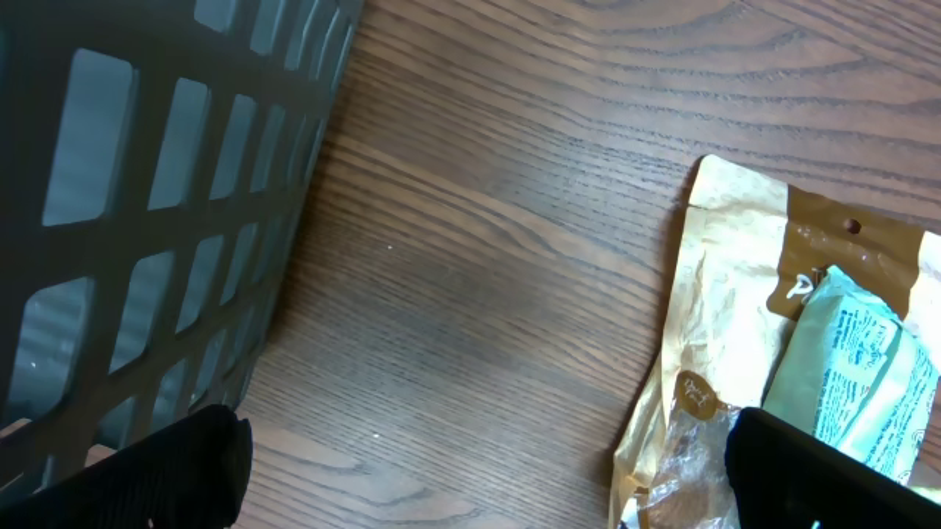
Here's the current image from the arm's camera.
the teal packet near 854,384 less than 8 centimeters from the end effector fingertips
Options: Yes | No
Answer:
No
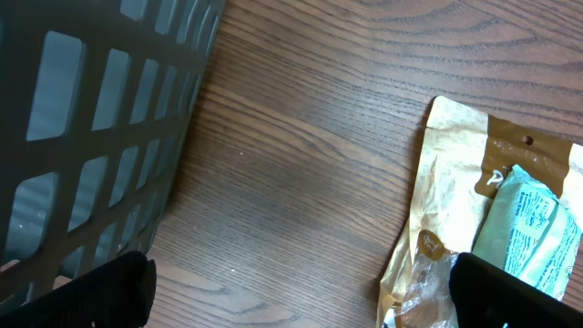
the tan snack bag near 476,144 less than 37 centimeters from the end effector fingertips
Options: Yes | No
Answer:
Yes
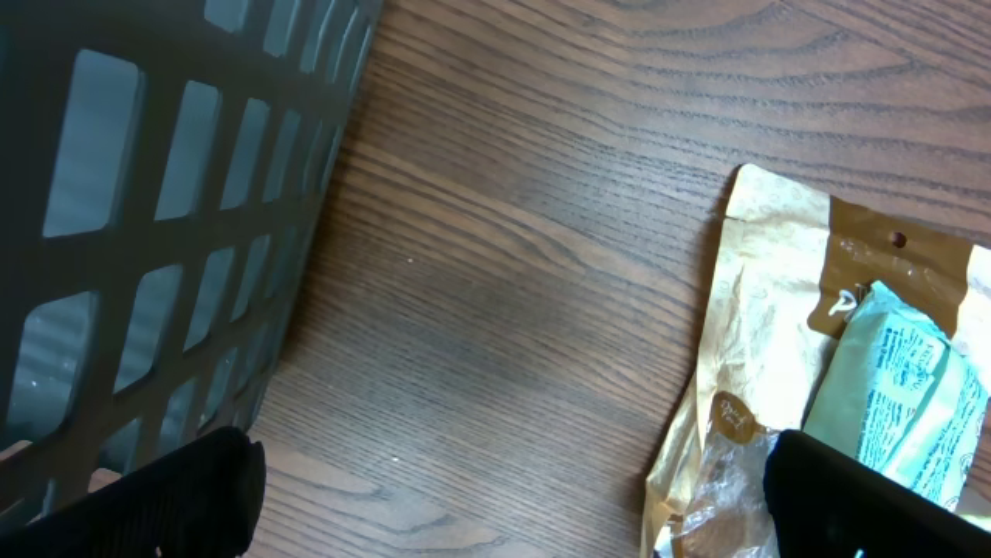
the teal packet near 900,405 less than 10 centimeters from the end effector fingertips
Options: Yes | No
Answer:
No
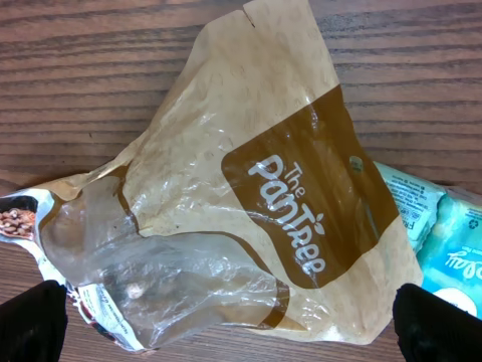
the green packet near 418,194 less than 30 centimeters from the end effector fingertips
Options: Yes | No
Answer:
Yes
